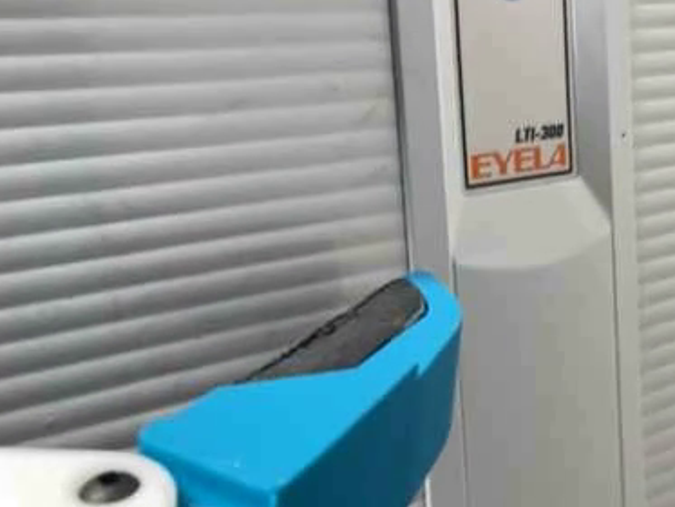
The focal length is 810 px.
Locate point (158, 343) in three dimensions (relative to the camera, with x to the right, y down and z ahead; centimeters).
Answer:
(-3.0, 1.5, 13.9)

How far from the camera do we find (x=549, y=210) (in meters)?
0.168

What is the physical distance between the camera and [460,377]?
16.6cm

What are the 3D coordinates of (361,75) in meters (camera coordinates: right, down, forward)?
(0.004, -0.033, 0.148)

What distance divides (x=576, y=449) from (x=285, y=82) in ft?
0.333

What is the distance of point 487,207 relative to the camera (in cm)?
16.3

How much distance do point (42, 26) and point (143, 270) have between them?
4.1cm

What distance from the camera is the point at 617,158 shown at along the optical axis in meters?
0.171

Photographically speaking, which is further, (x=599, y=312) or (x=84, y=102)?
(x=599, y=312)

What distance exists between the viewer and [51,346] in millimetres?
131

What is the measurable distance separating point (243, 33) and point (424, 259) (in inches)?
2.18

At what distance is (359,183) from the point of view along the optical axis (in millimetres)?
151

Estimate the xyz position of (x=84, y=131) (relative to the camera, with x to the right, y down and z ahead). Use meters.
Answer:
(-0.040, -0.019, 0.128)

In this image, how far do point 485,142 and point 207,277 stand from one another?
6.2 cm

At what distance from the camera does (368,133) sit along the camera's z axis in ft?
0.494

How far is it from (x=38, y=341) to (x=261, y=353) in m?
0.038

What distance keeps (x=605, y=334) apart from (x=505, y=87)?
0.191 feet

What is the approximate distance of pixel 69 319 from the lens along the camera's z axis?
0.132m

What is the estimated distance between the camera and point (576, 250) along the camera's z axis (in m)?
0.171

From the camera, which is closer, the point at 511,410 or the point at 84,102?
the point at 84,102
